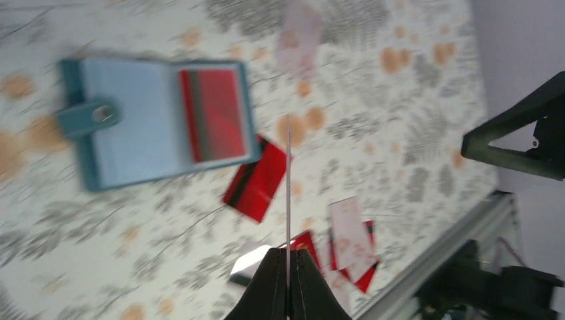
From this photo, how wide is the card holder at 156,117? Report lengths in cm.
9.8 centimeters
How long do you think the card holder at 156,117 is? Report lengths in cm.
15.8 centimeters
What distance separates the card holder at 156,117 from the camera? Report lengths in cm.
24.0 centimeters
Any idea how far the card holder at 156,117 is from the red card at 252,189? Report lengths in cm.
12.1 centimeters
